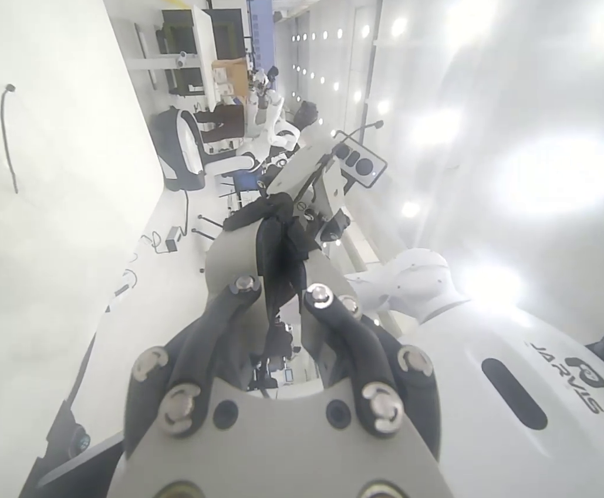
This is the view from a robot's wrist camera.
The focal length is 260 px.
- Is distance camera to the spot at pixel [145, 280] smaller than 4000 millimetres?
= yes
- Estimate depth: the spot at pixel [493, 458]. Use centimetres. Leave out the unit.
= 28.8
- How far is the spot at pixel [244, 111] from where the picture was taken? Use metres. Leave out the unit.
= 2.756
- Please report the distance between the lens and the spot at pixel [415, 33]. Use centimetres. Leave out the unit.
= 412.5
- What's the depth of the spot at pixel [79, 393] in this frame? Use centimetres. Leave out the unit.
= 116.6
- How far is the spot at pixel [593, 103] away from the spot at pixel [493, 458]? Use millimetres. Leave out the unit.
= 4103
